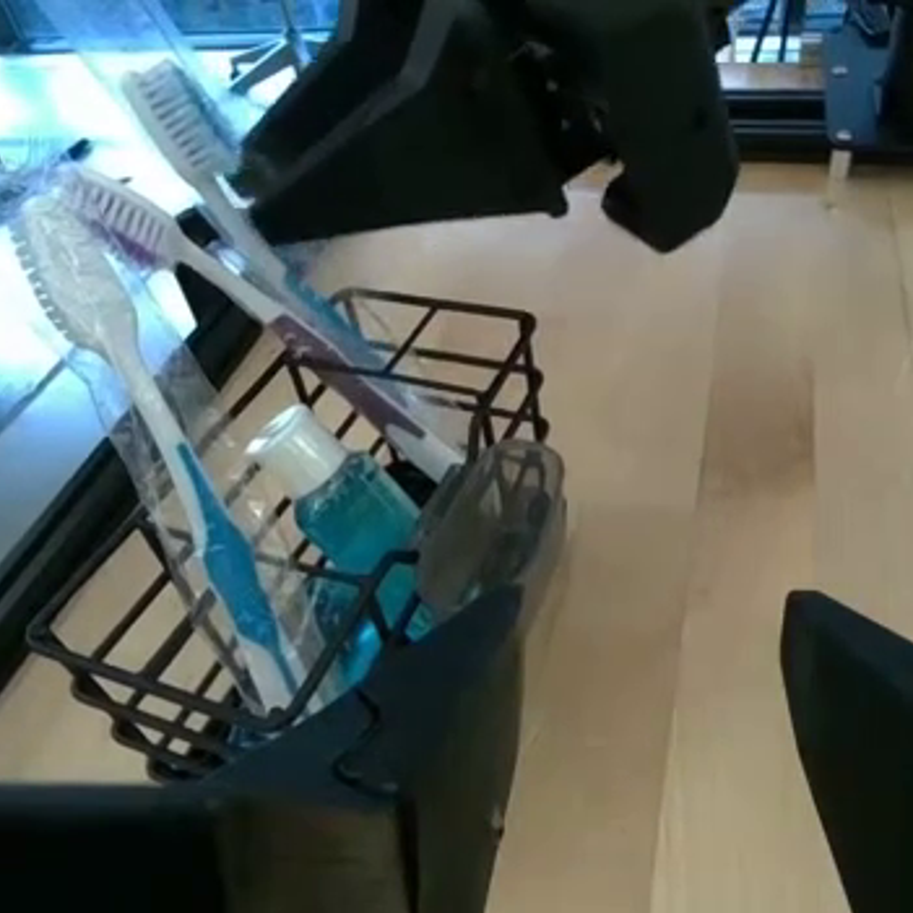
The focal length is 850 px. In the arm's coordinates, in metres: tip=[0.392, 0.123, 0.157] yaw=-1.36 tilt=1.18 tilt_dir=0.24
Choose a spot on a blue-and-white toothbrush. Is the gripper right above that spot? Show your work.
Blue-and-white toothbrush: at (61, 256)
Where the gripper would land: below the image
Error right in the image ≈ -0.108 m
Error up in the image ≈ 0.078 m
Image right, in the arm's axes = (cos(yaw), sin(yaw)) = (cos(-1.36), sin(-1.36)) = (0.209, -0.978)
Image up, in the arm's axes = (-sin(yaw), cos(yaw)) = (0.978, 0.209)
Move = error right × image right + error up × image up = -0.108 × (0.209, -0.978) + 0.078 × (0.978, 0.209) = (0.054, 0.122) m
Target = tip + move = (0.392, 0.123) + (0.054, 0.122) = (0.446, 0.245) m
Distance to move = √(0.054² + 0.122²) = 0.133 m
Lined up (within 0.02 m)? 0.133 ≥ 0.02, so no
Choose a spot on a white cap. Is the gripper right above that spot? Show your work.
White cap: at (297, 453)
Where the gripper would land: below the image
Error right in the image ≈ -0.092 m
Error up in the image ≈ 0.108 m
Image right, in the arm's axes = (cos(yaw), sin(yaw)) = (cos(-1.36), sin(-1.36)) = (0.209, -0.978)
Image up, in the arm's axes = (-sin(yaw), cos(yaw)) = (0.978, 0.209)
Move = error right × image right + error up × image up = -0.092 × (0.209, -0.978) + 0.108 × (0.978, 0.209) = (0.086, 0.113) m
Target = tip + move = (0.392, 0.123) + (0.086, 0.113) = (0.478, 0.236) m
Distance to move = √(0.086² + 0.113²) = 0.142 m
Lined up (within 0.02 m)? 0.142 ≥ 0.02, so no
